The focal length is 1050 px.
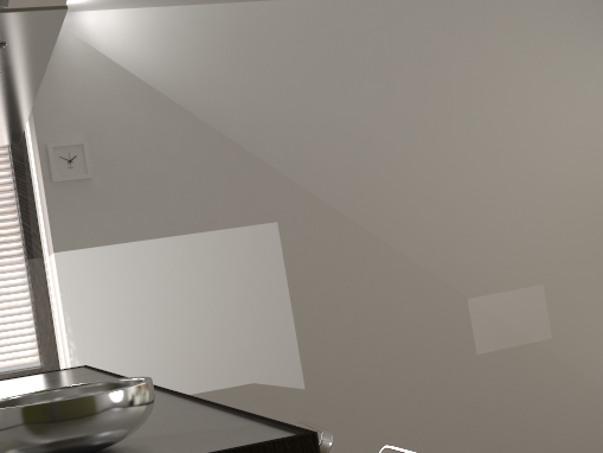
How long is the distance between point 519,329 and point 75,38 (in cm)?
272

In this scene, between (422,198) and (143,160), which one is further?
(422,198)

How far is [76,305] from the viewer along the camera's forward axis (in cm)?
488

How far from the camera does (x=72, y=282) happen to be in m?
4.89

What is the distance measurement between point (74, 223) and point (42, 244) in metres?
0.54

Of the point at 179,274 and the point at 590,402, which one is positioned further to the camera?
the point at 590,402

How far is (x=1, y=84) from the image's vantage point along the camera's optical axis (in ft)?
9.20

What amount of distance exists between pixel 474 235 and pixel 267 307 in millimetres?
1208

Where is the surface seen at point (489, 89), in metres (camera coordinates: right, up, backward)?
(1.01, 0.73, -5.67)

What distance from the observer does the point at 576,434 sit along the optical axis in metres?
5.65

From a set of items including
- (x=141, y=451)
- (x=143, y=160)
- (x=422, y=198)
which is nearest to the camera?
(x=141, y=451)

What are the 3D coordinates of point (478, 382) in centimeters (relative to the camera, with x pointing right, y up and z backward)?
(93, -82, -549)

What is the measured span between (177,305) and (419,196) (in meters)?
1.40

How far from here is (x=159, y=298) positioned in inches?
197

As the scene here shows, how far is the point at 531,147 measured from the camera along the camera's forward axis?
5717 millimetres

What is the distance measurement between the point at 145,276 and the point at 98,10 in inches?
50.4

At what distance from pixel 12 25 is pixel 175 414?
35.1 inches

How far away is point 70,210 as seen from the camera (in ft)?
16.1

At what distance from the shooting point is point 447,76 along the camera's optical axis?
5595 millimetres

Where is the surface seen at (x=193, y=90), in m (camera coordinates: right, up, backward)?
(-0.52, 0.66, -5.15)

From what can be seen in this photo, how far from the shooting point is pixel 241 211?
517 centimetres

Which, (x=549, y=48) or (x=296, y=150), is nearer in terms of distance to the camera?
(x=296, y=150)

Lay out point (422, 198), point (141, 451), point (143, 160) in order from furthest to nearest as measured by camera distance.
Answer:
point (422, 198) → point (143, 160) → point (141, 451)
